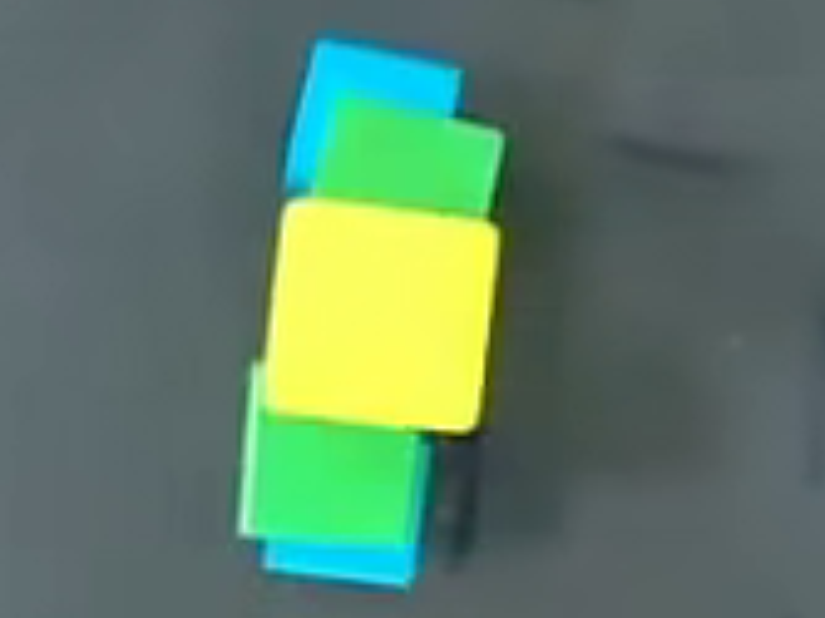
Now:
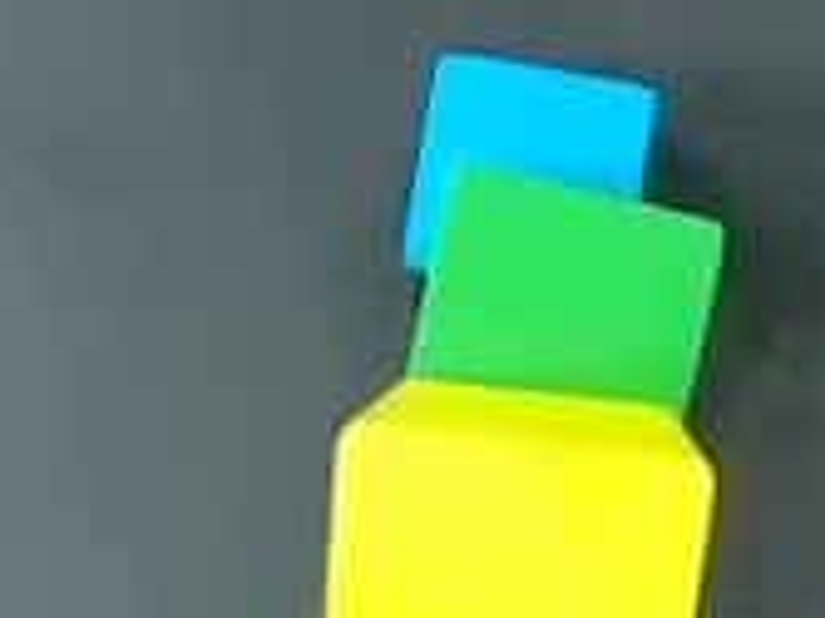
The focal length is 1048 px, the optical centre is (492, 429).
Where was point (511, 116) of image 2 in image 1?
[372, 91]
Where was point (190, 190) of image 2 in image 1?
[111, 143]
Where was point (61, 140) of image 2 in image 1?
[10, 101]
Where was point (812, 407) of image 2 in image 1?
[574, 315]
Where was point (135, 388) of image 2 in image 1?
[56, 295]
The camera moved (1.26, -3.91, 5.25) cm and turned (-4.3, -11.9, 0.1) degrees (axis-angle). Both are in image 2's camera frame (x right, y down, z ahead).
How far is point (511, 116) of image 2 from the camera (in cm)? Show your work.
In image 1: (372, 91)
Lens distortion: too large to triangulate
Estimated depth ≈ 13.4 cm
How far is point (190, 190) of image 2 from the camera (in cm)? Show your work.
In image 1: (111, 143)
Lens distortion: too large to triangulate
Estimated depth ≈ 16.9 cm
